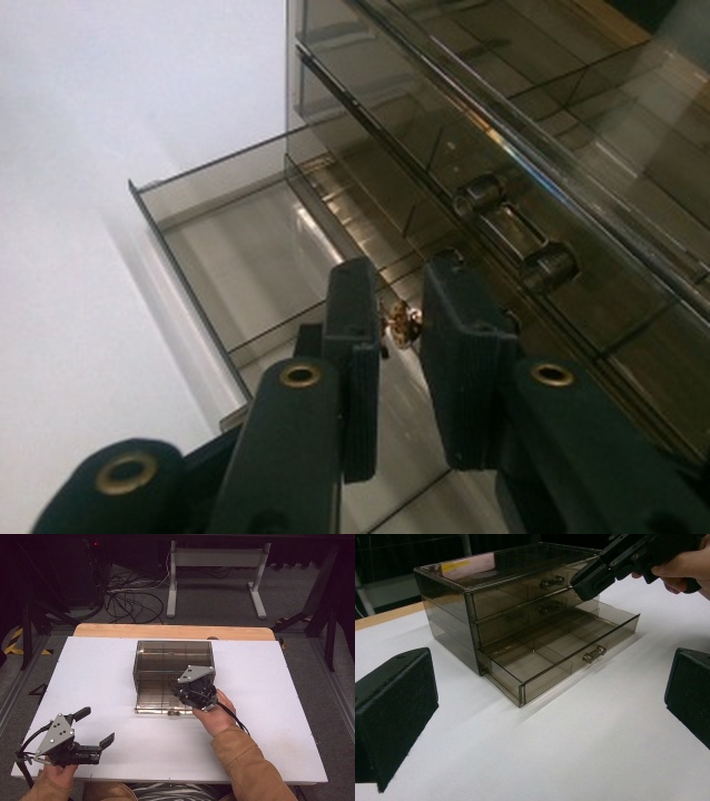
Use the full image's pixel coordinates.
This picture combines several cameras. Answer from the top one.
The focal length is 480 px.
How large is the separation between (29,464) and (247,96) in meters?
0.201

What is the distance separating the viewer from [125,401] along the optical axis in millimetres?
170

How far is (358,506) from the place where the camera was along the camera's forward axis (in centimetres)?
16.0

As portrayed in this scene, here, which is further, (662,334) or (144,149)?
(144,149)

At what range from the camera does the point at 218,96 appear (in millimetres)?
265

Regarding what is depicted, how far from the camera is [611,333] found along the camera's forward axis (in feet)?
0.381

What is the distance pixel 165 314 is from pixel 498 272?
128mm

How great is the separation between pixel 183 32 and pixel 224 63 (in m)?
0.040

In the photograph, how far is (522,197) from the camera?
12.2cm

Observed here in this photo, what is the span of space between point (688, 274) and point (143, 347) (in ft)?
0.567

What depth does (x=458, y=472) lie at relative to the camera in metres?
0.169

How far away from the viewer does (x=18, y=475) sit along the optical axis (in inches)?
6.03

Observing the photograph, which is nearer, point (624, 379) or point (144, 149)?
point (624, 379)

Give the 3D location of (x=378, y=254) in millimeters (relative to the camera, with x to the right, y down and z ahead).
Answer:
(10, -5, 213)

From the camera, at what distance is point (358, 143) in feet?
0.583

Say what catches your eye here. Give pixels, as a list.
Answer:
- small gold ornament (402, 323)

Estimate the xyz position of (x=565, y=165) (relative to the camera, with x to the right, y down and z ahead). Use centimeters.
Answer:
(4.9, -2.4, 11.3)

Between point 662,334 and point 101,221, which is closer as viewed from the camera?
point 662,334
